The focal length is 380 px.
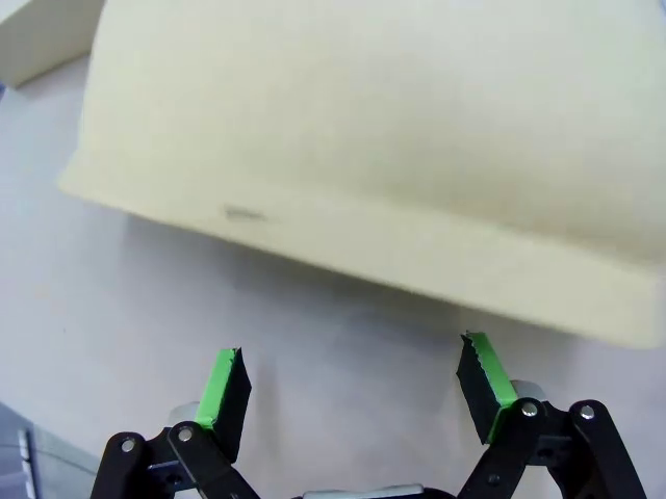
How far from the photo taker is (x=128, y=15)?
0.439ft

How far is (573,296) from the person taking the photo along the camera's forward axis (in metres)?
0.09

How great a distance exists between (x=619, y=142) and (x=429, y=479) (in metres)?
0.16

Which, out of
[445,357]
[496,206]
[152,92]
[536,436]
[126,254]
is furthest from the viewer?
[126,254]

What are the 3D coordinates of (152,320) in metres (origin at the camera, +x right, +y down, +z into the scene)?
(-0.101, 0.037, 0.193)

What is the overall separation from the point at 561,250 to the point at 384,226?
5.3cm

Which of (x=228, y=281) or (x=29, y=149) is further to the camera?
(x=29, y=149)

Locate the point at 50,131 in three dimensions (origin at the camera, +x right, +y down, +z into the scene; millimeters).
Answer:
(-236, -103, 240)

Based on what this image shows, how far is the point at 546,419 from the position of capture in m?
0.09

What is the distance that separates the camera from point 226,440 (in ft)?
0.33

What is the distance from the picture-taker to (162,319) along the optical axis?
0.631 ft

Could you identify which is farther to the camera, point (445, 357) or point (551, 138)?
point (445, 357)

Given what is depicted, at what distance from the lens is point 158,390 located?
0.609 feet

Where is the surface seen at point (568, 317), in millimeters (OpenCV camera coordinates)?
(63, 17, 86)

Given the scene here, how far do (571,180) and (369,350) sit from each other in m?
0.12

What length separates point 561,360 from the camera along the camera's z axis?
0.15 meters

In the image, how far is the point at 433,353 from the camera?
0.546 ft

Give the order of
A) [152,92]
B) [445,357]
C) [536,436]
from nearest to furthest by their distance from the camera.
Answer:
[536,436] < [152,92] < [445,357]

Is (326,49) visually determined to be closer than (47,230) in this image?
Yes

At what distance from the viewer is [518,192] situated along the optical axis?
0.10 metres

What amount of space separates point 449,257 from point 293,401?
0.12 m

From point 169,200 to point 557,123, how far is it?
129mm

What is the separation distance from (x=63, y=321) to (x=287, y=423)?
0.543ft
